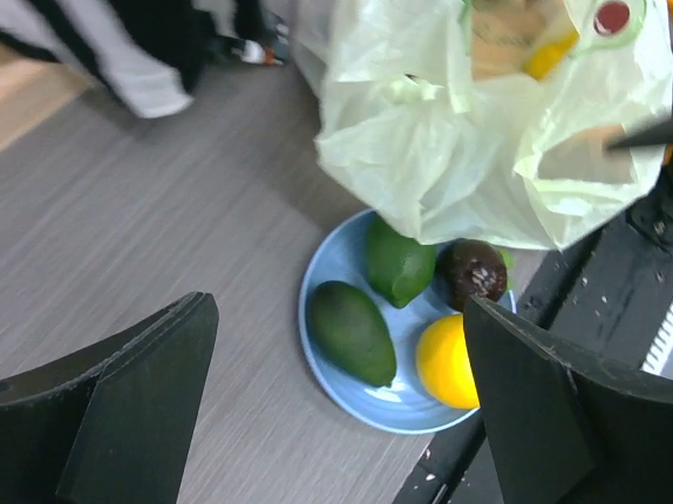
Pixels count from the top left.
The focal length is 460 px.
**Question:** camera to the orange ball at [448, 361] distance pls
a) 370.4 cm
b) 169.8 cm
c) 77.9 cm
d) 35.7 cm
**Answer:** d

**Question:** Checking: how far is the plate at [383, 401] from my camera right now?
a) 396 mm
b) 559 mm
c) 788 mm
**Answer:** a

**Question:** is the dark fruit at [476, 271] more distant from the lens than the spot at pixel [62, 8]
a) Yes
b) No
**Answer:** a

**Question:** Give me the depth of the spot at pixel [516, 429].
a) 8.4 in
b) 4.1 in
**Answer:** b

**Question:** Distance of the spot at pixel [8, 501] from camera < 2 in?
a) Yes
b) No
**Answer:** b

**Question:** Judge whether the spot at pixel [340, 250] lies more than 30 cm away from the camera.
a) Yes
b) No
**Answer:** a

